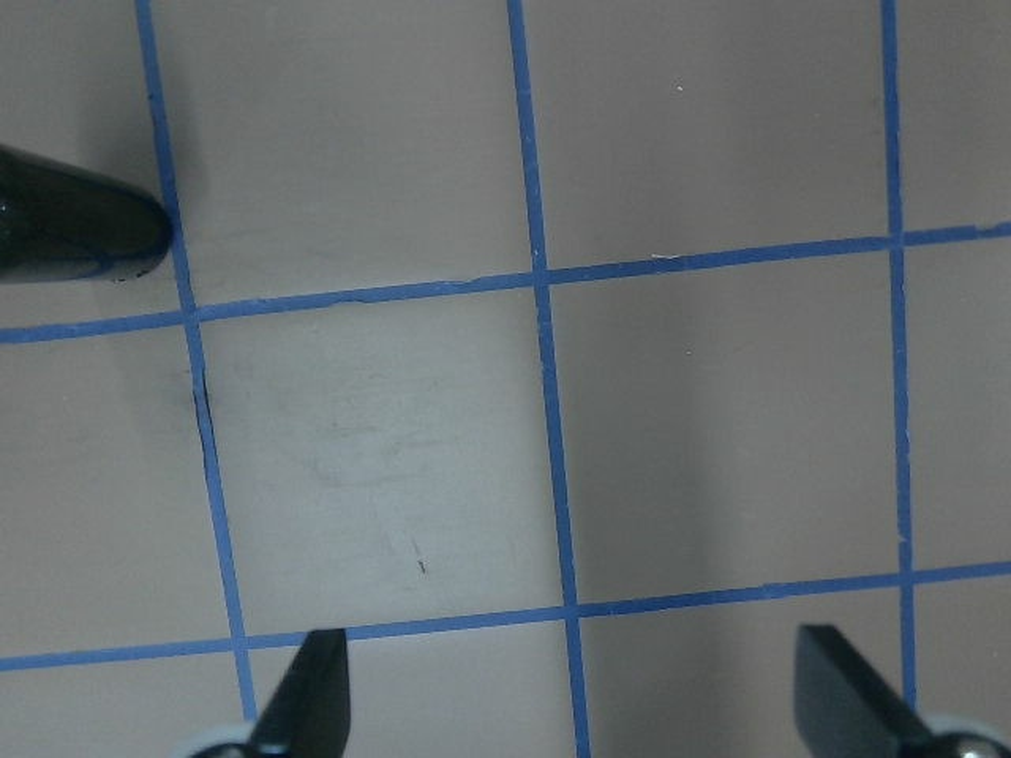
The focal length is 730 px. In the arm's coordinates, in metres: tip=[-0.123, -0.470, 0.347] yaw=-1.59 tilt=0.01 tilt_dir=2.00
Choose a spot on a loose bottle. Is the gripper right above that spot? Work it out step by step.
Loose bottle: pixel (76, 221)
Where the gripper would land: (533, 408)
Error right in the picture ~ -0.244 m
Error up in the picture ~ 0.119 m
Picture right, in the arm's axes = (cos(yaw), sin(yaw)) = (cos(-1.59), sin(-1.59)) = (-0.019, -1.000)
Picture up, in the arm's axes = (-sin(yaw), cos(yaw)) = (1.000, -0.019)
Move = error right * picture right + error up * picture up = -0.244 * (-0.019, -1.000) + 0.119 * (1.000, -0.019) = (0.124, 0.242) m
Goal = tip + move = (-0.123, -0.470) + (0.124, 0.242) = (0.001, -0.228) m
Distance to move = sqrt(0.124**2 + 0.242**2) = 0.272 m
Lined up (within 0.02 m)? 0.272 >= 0.02, so no
